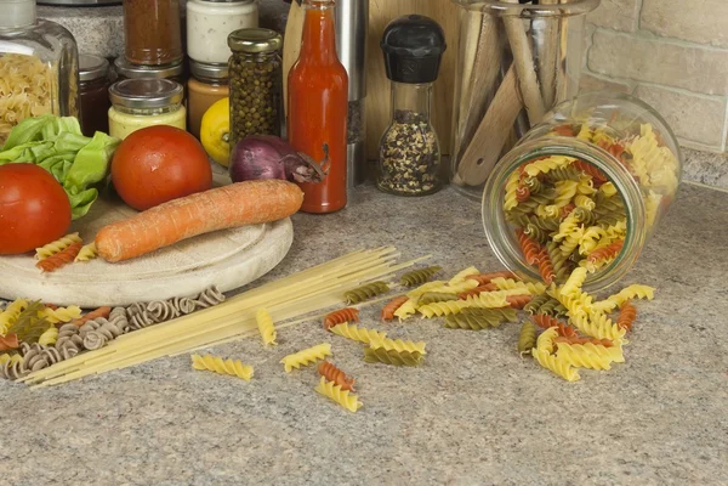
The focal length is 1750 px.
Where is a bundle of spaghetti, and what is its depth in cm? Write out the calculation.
Pixel: (234, 316)
Endpoints: (27, 382), (424, 258)
Size in the image = sqrt((424 - 27)**2 + (382 - 258)**2) = 416 px
Actual size ~ 26.0 cm
Distance = focal length * actual size / size in the image = 1750 * 26.0 / 416 = 109.4 cm
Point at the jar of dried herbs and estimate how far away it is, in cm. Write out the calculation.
Pixel: (410, 107)
Endpoints: (408, 195), (414, 15)
Size in the image = sqrt((414 - 408)**2 + (195 - 15)**2) = 180 px
Actual size ~ 12.9 cm
Distance = focal length * actual size / size in the image = 1750 * 12.9 / 180 = 125.4 cm
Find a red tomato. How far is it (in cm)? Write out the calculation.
Pixel: (159, 167)
Endpoints: (112, 174), (206, 159)
Size in the image = sqrt((206 - 112)**2 + (174 - 159)**2) = 95 px
Actual size ~ 6.4 cm
Distance = focal length * actual size / size in the image = 1750 * 6.4 / 95 = 117.9 cm
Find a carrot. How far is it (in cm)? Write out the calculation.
Pixel: (198, 216)
Endpoints: (96, 246), (300, 190)
Size in the image = sqrt((300 - 96)**2 + (246 - 190)**2) = 212 px
Actual size ~ 13.7 cm
Distance = focal length * actual size / size in the image = 1750 * 13.7 / 212 = 113.1 cm
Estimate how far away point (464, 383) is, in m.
1.025
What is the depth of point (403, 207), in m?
1.260
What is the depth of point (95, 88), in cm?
132.0
